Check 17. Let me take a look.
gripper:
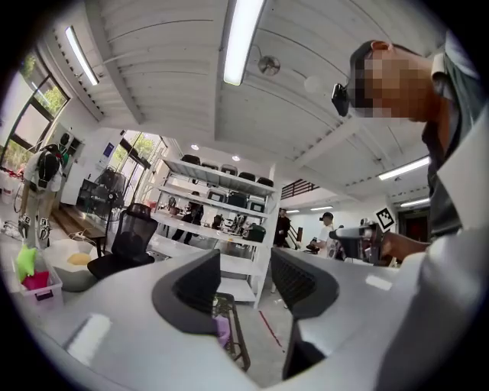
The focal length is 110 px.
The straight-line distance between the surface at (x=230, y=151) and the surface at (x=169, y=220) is 1.76 m.
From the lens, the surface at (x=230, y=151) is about 2.36 m away.
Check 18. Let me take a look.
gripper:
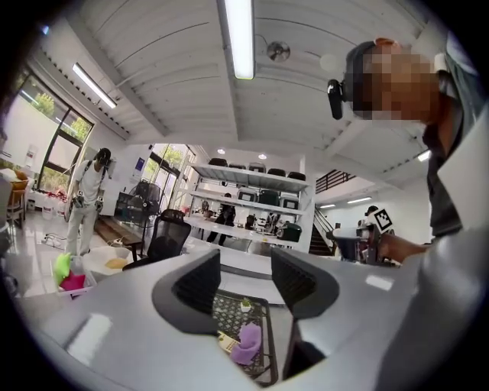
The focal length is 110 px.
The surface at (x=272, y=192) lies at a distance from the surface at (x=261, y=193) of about 0.17 m.
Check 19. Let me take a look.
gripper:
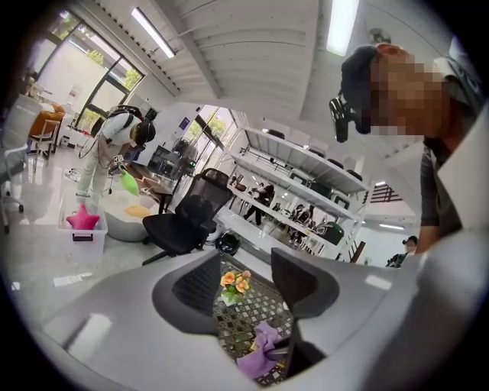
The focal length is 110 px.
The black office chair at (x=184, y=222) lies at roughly 1.16 m from the camera.
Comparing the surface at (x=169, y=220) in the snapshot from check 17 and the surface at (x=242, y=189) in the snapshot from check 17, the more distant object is the surface at (x=242, y=189) in the snapshot from check 17.
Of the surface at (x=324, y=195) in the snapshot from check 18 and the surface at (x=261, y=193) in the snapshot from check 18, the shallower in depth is the surface at (x=261, y=193) in the snapshot from check 18.
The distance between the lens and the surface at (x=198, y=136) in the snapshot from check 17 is 2.16 m.
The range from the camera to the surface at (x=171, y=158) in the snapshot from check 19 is 2.69 m.
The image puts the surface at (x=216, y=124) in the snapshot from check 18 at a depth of 2.10 m.
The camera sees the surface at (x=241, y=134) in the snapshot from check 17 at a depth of 2.15 m.
